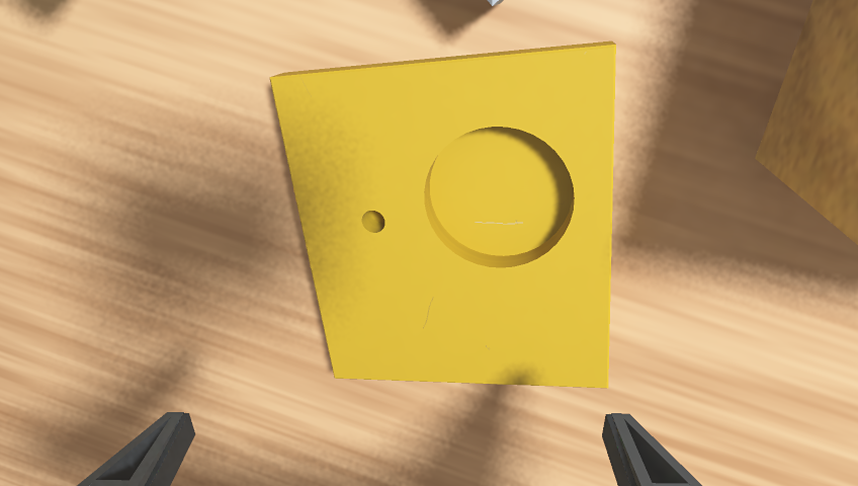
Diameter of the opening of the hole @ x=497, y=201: 1.4 in
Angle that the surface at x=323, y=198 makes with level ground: 0 degrees
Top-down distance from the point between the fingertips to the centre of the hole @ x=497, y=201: 1.5 in
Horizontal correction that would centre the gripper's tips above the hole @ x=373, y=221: 1.2 in
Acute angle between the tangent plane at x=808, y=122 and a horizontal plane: 90 degrees
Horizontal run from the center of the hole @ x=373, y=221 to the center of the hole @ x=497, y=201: 1.3 in
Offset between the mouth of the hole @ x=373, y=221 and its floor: 0.3 in
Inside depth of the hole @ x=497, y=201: 0.3 in
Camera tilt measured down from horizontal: 63 degrees
